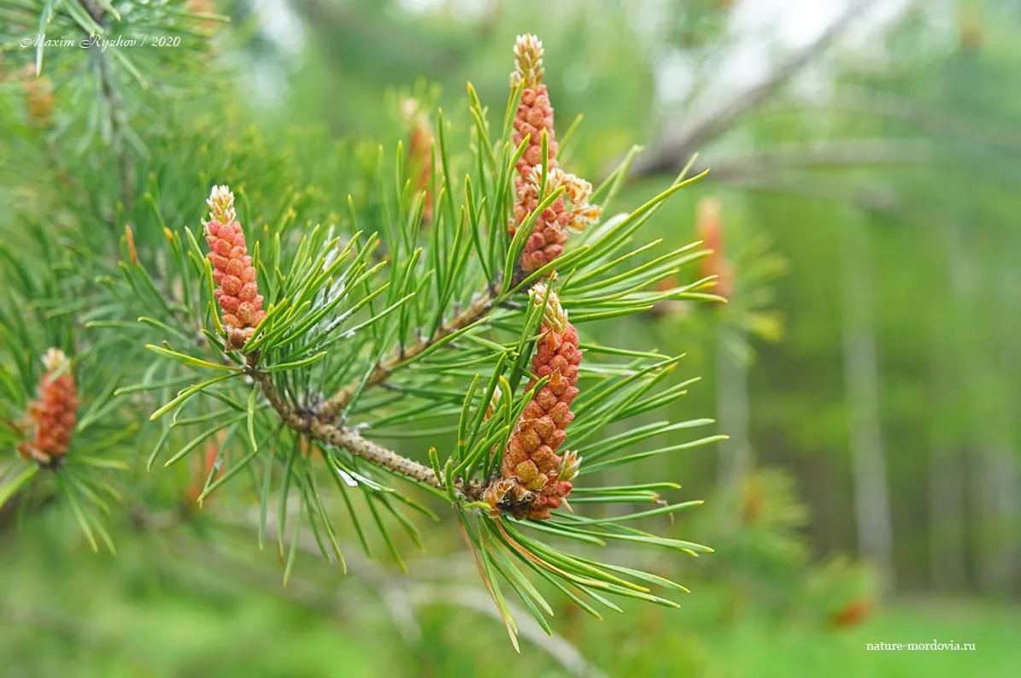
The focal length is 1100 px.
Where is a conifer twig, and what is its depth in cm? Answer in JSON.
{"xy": [404, 356], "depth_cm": 20.9}
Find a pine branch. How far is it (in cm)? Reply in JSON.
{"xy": [351, 436], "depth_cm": 19.9}
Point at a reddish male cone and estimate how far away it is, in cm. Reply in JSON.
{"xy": [533, 166], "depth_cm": 19.4}
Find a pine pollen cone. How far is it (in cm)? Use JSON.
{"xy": [541, 426], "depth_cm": 18.1}
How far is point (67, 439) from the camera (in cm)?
23.0
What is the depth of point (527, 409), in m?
0.182
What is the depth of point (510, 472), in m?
0.185
